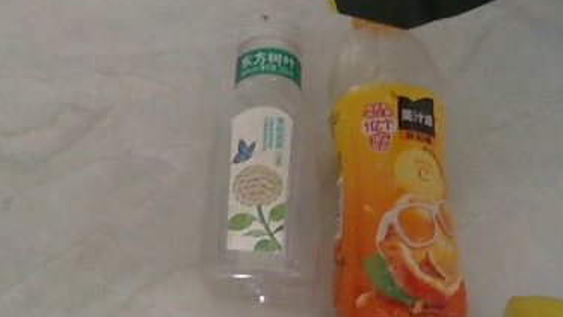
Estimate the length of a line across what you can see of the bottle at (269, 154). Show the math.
Actual size ≈ 16.0 cm
Opposite edges: (256, 300), (282, 21)
Size in the image = √((282 − 256)² + (300 − 21)²) = 280 px
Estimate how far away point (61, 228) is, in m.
0.345
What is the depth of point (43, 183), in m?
0.360
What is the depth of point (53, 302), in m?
0.325
